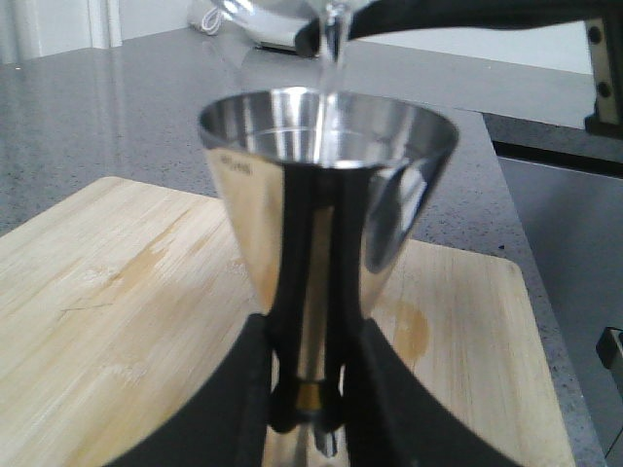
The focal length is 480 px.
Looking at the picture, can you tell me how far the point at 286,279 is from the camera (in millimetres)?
81

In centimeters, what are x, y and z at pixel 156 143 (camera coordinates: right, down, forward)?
(-14.5, -6.6, 45.0)

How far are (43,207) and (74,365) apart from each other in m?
0.17

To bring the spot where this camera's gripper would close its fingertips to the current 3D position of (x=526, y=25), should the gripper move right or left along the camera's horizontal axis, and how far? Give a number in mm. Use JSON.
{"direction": "right", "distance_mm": 57}

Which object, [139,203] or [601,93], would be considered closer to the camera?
[601,93]

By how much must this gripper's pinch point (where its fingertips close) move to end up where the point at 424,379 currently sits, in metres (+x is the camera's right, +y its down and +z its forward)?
(0.047, 0.035, 0.082)

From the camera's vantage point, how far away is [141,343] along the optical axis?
199 millimetres

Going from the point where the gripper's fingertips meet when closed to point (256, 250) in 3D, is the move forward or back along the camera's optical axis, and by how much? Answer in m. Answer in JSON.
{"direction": "back", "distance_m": 0.034}

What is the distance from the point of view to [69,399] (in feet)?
0.57

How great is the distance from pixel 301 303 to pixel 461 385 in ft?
0.47

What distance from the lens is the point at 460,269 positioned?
27.8 centimetres

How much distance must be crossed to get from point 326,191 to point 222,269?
0.626ft

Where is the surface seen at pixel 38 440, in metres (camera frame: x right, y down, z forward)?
(-0.089, 0.074, 0.157)

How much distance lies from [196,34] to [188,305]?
2.975 ft

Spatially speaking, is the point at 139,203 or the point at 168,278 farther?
the point at 139,203

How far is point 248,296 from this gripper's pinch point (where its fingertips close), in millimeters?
122

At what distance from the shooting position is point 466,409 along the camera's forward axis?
0.19m

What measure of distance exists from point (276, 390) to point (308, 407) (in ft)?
0.06

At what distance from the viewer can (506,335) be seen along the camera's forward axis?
0.23 metres

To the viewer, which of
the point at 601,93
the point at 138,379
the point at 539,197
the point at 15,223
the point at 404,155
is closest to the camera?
the point at 404,155

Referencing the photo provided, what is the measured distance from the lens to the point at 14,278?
22.6 centimetres

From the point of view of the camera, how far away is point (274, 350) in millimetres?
94

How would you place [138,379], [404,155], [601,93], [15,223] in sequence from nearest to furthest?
[404,155]
[601,93]
[138,379]
[15,223]

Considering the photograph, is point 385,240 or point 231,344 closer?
point 385,240

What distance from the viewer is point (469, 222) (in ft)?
1.24

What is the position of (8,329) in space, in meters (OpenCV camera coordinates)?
(-0.124, 0.047, 0.198)

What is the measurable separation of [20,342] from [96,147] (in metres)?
0.27
